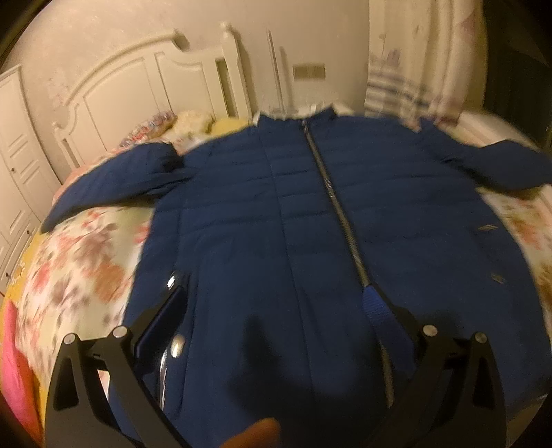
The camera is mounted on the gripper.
Estimate the extra distance from the camera to the point at (317,54) compared with the point at (189,237). (in mm) Leave out the unit.
602
Estimate the extra distance from the camera to the point at (121,136) compared with the point at (260,126). (in mm) Leave out the unit.
609
Estimate the extra distance from the camera to the point at (379,122) compared with the point at (255,262). (in mm) Leave out the unit.
197
From where this photo was taken, how far away is the point at (309,324) (mm)? Leave out the unit.
158
